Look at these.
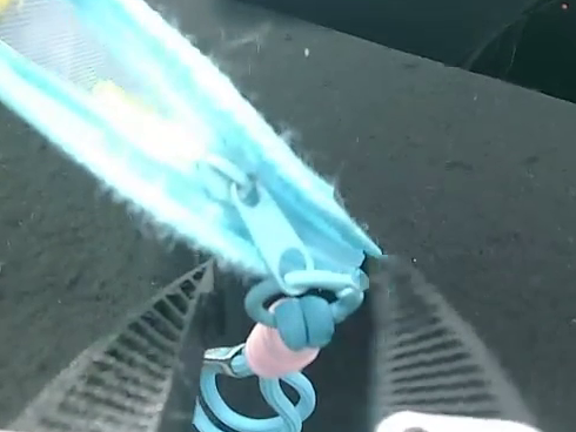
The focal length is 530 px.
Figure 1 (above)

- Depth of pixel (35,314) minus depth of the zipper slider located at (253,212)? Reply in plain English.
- Pixel (35,314) sits 4.8 in further back.
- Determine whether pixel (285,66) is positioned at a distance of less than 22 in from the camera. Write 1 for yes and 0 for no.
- 1
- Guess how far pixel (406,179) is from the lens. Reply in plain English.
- Its depth is about 12.9 in.
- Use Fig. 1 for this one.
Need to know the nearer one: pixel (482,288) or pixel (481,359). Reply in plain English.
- Pixel (481,359) is closer to the camera.
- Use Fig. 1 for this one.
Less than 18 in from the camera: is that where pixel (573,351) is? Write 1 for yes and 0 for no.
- 1
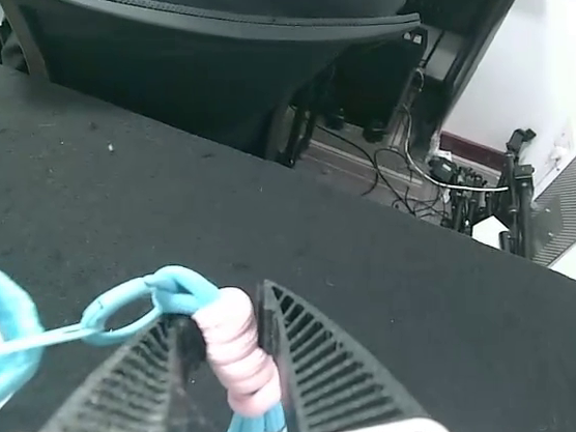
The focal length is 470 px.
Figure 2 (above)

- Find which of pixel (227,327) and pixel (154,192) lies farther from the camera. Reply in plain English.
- Pixel (154,192) is the more distant one.
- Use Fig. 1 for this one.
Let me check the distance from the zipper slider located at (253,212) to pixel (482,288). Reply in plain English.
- About 7.6 in, straight-line.
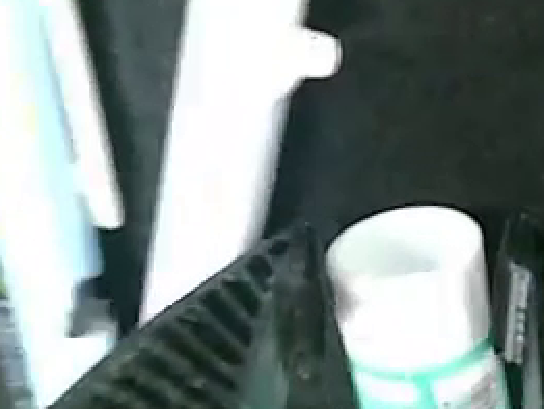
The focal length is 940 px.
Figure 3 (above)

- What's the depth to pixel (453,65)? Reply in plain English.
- 4.4 in, roughly.
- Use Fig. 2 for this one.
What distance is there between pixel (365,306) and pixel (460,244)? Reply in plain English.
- Looks like 4.3 in.
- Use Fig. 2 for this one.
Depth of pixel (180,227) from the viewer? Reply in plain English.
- Roughly 13.5 in.
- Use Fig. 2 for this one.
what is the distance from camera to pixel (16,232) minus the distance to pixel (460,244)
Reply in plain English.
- Just about -2.8 in.
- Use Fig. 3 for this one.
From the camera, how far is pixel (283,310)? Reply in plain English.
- Estimated at 4.5 in.
